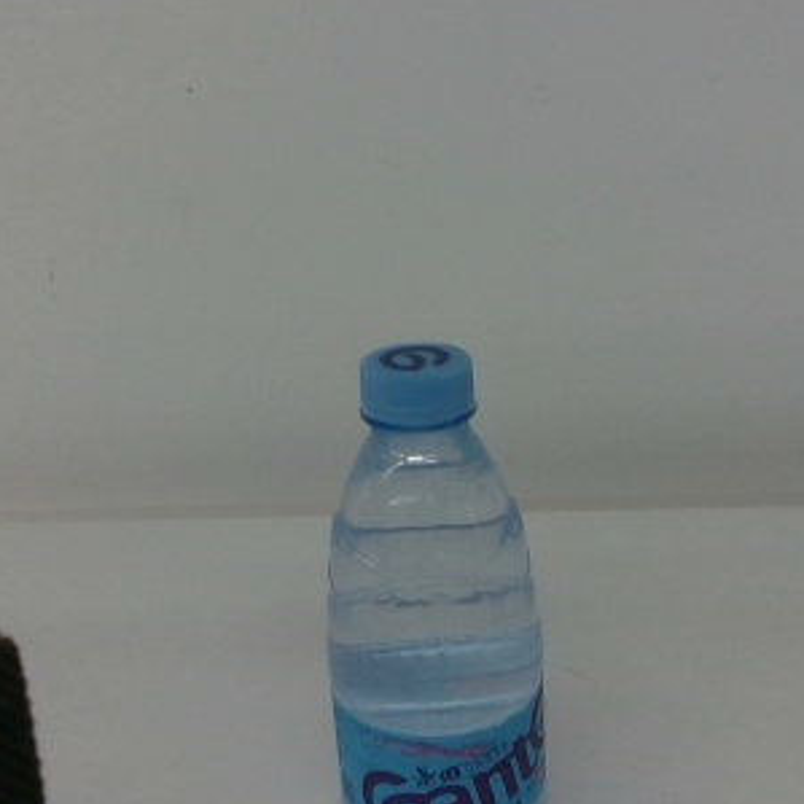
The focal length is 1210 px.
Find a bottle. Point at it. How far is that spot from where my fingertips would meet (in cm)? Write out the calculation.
Where the fingertips would meet: pixel (510, 733), depth ≈ 11.9 cm
Bottle: pixel (434, 622), depth ≈ 33.5 cm
Forward = object depth - fingertip depth = 33.5 - 11.9 = 21.6 cm
Right of the fingertips ≈ -0.9 cm
Down from the fingertips ≈ 2.7 cm
Total distance = √(forward² + right² + down²) = √(21.6² + (-0.9)² + 2.7²) = 21.8 cm
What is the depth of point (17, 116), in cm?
59.0
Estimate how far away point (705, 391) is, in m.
0.64
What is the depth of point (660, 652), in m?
0.49
